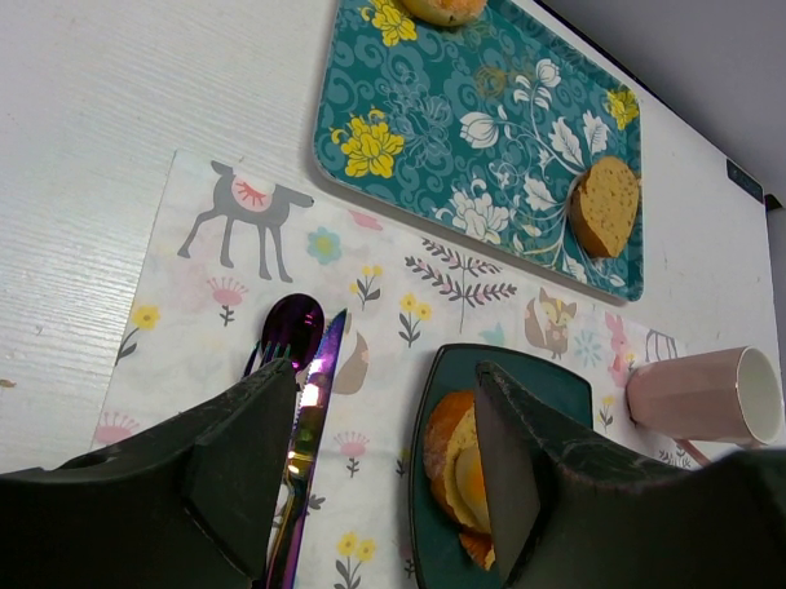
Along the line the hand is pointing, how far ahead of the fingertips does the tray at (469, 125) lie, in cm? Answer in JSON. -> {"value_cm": 33.7}
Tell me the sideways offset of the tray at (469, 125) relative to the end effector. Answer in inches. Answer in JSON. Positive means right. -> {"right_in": 2.5}
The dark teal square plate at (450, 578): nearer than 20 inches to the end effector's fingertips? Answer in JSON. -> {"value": true}
